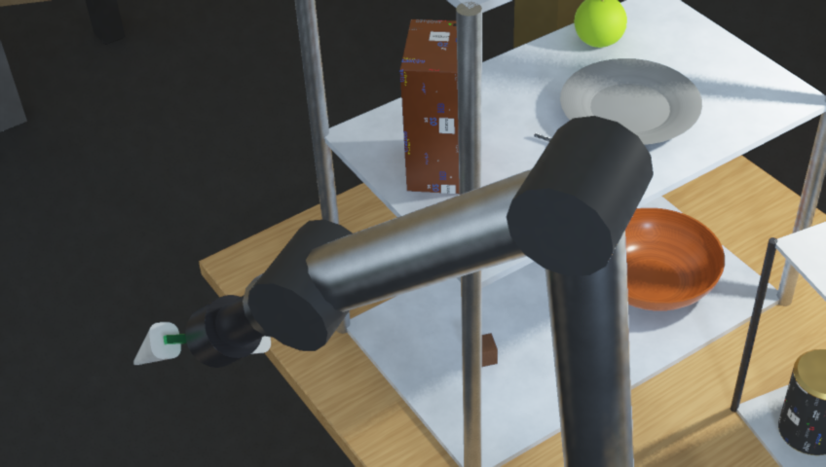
How far back from the lens is the plate at pixel (634, 97) in feet? A rough figure will do. Return JSON.
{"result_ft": 5}
please estimate depth for the box at pixel (431, 107)
Give it in feet. A rough figure will do. Return JSON.
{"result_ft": 4}
Depth comparison between the point at (642, 84) and the bowl at pixel (670, 260): which is farther? Return JSON.
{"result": "bowl at pixel (670, 260)"}
What is the Euclidean distance between the point at (642, 84) and the bowl at pixel (670, 260) in feet? A rough figure will do. Return JSON.
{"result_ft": 1}
